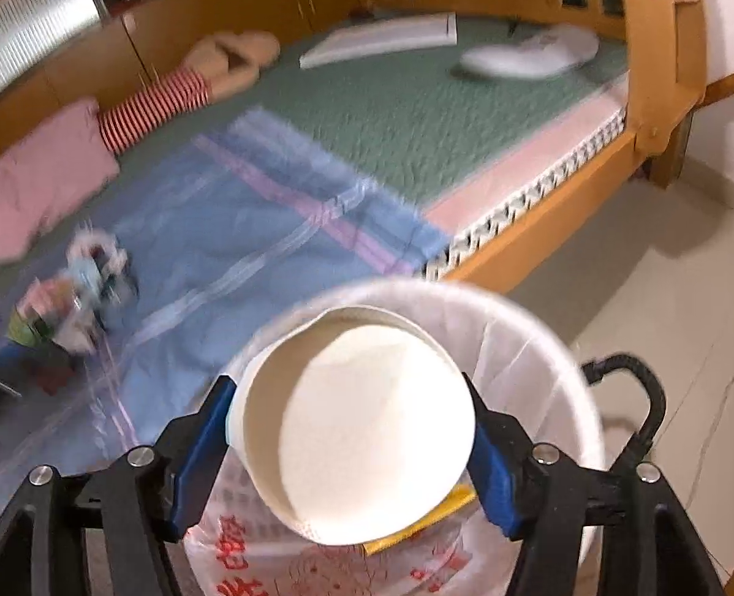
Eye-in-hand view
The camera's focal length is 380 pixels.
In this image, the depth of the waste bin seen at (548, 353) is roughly 21 centimetres.
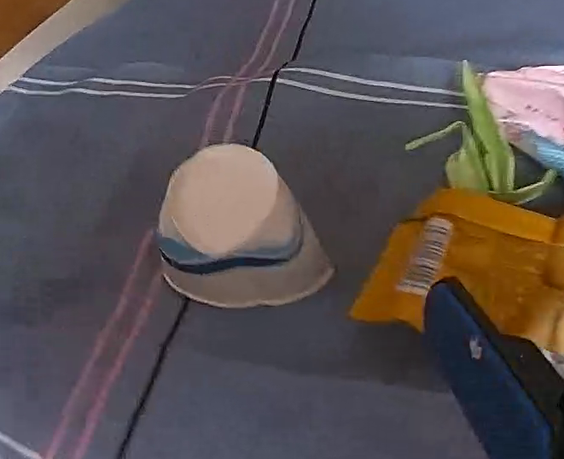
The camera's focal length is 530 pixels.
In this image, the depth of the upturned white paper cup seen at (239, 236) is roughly 22 centimetres.
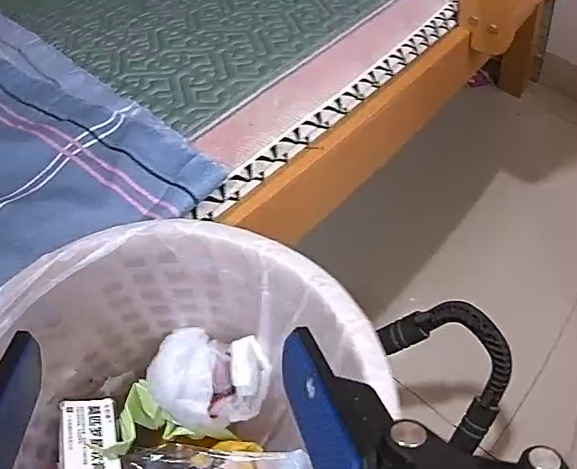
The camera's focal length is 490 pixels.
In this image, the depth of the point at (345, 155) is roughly 53 centimetres.
